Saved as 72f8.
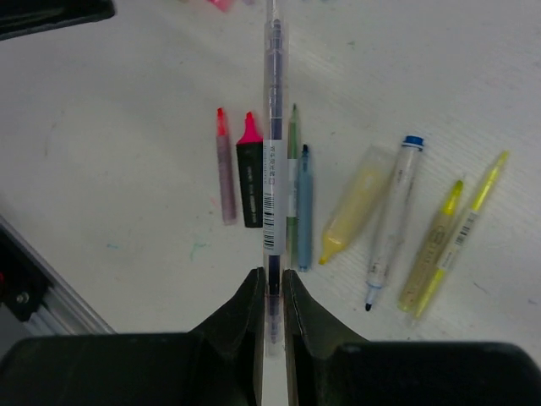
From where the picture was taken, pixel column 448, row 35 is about 23 cm away.
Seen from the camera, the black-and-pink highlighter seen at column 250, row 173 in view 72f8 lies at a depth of 28 cm.
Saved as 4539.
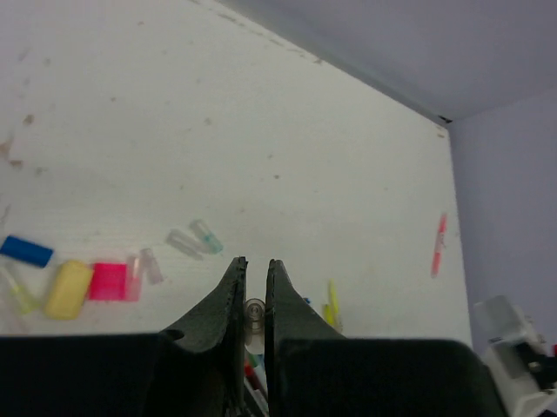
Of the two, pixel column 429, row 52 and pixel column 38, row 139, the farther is pixel column 429, row 52.
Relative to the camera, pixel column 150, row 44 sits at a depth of 34 cm.
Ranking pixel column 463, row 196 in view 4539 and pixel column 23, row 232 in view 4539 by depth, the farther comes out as pixel column 463, row 196 in view 4539.
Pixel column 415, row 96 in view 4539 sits 71 cm from the camera.
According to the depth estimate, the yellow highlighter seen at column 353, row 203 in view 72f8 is 26 cm from the camera.
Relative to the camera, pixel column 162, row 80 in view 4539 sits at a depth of 35 cm.
